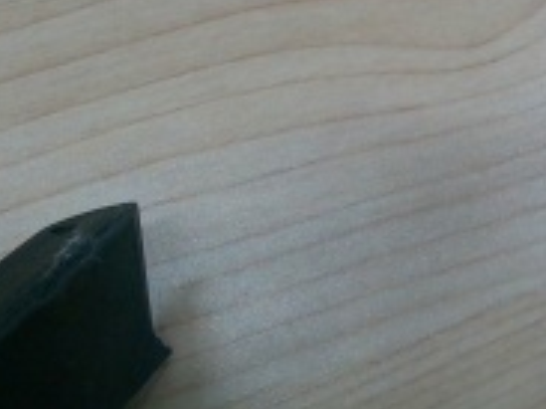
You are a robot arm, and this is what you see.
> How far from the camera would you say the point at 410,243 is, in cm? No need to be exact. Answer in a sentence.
The camera is separated from the point at 410,243 by 10 cm.
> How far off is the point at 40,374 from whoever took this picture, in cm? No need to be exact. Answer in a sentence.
The point at 40,374 sits 7 cm from the camera.
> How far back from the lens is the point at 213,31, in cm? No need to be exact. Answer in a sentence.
The point at 213,31 appears at a camera distance of 13 cm.
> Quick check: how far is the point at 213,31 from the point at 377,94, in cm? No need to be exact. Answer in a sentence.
The straight-line distance between the point at 213,31 and the point at 377,94 is 3 cm.
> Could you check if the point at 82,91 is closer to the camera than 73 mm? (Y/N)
N
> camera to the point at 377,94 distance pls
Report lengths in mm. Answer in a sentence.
The distance between the lens and the point at 377,94 is 118 mm.
